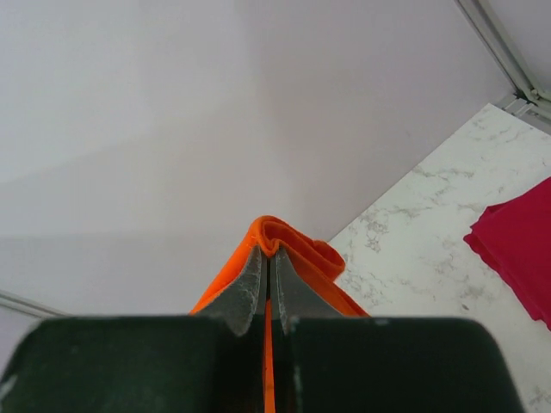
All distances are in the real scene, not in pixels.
The distance from point (71,136) to point (432,155) is 760mm.
Measured from the camera, point (203,58) is 597mm away.
From the lens, point (71,136) is about 654mm away.
